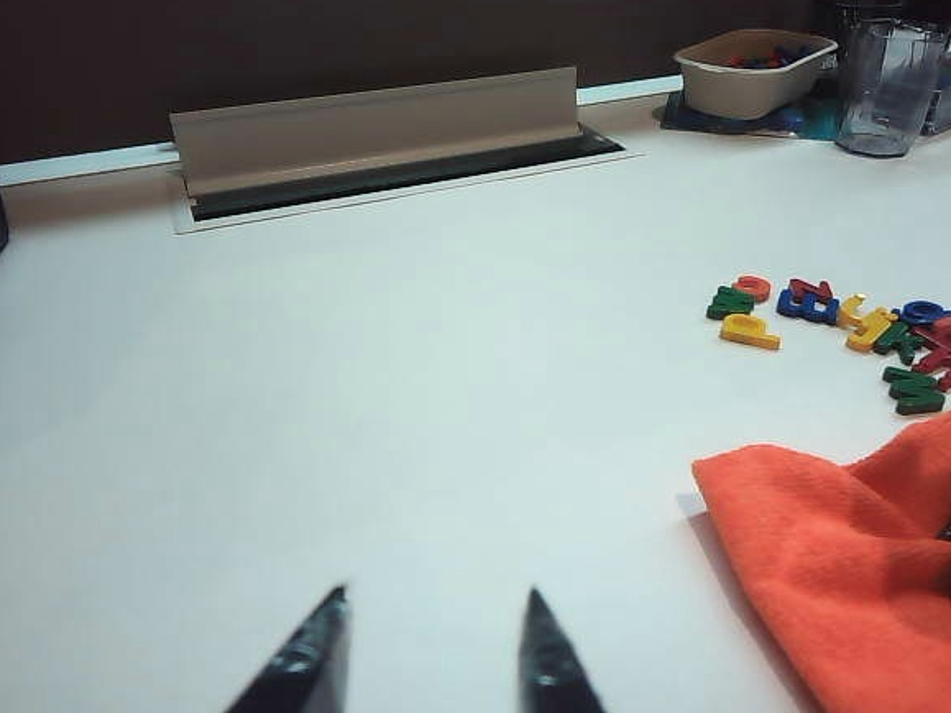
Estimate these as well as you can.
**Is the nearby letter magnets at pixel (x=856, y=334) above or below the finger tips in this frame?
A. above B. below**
A

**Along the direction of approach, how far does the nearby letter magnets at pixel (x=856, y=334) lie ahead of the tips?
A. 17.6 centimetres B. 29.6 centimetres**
B

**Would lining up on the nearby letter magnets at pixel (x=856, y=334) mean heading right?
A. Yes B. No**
A

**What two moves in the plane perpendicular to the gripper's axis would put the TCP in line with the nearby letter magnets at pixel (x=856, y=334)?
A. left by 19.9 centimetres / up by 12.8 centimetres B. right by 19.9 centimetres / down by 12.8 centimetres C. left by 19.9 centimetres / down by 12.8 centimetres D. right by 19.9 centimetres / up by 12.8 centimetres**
B

